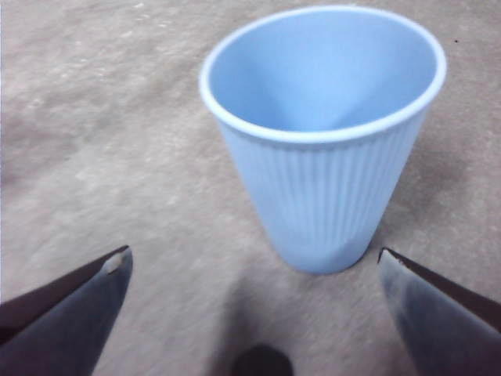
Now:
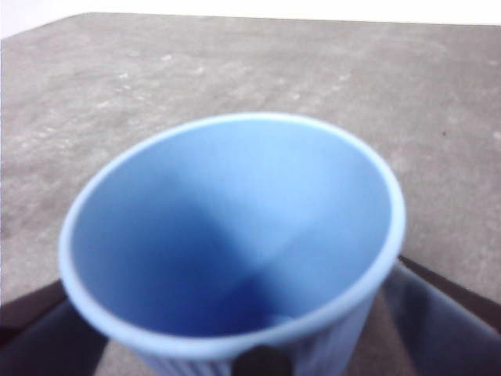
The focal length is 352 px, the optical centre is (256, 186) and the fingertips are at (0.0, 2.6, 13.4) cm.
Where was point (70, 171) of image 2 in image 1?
[114, 95]
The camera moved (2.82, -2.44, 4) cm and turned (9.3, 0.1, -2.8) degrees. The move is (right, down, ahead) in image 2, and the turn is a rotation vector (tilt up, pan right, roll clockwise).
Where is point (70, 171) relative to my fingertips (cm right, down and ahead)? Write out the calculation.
Same point in image 1: (114, 95)
Lens distortion: small
Without the rotation = (114, 95) rotated by (-9.3, -0.1, 2.8) degrees = (121, 147)
Shift in x = 121 - 70 = 51 px
Pixels from centre = 121 - 256 = -135 px
Depth = (focal length * move right - pixels from centre * move ahead) / shift = (352 * 2.82 - (-135) * 4) / 51 = (992.64 - (-540)) / 51 = 1532.64 / 51 = 30.1 cm
Right of the camera = (x - centre x) * depth / focal length = (70 - 256) * 30.1 / 352 = -15.9 cm
Down from the camera = (y - centre y) * depth / focal length = (171 - 186) * 30.1 / 352 = -1.3 cm
Offset = (right, down, depth) - fingertips = (-15.9, -1.3, 30.1) - (0.0, 2.6, 13.4) = (-15.9, -3.9, 16.7) cm
Is that point where the fingertips would close? no
